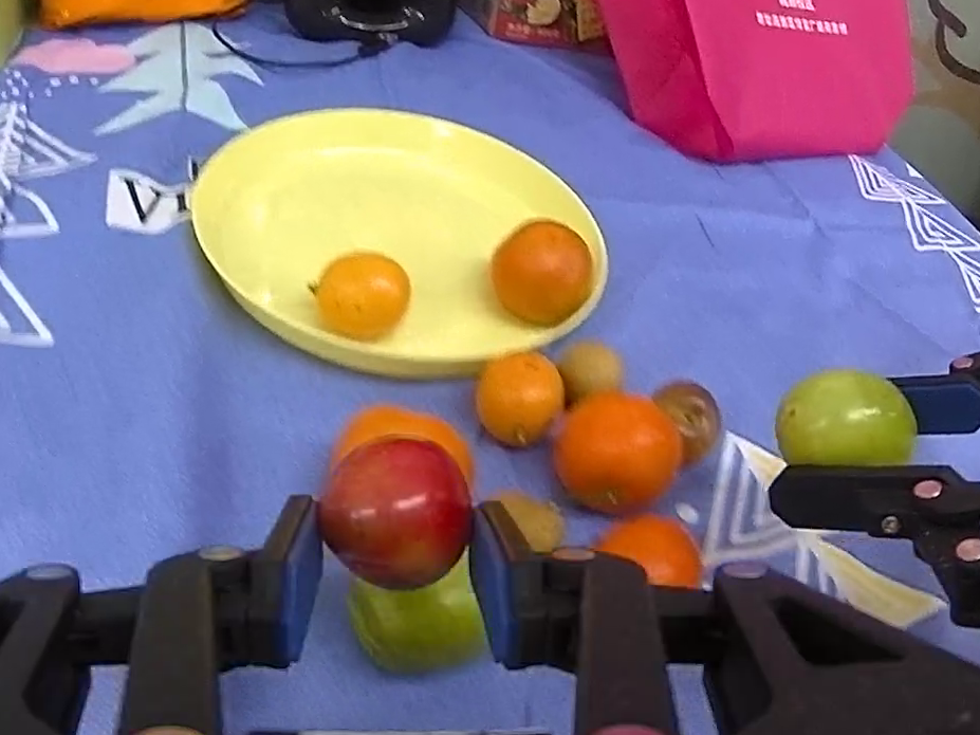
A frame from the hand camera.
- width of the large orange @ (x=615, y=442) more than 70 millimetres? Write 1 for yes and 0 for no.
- 0
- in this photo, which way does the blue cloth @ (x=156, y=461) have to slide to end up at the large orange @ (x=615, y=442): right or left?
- Right
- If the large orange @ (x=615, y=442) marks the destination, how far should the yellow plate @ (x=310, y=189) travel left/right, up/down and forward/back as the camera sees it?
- 111 millimetres right, 105 millimetres down, 147 millimetres back
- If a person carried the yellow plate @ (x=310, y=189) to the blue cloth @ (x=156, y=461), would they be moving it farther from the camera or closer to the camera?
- Closer
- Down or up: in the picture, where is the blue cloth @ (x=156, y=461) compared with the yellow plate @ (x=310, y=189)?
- Down
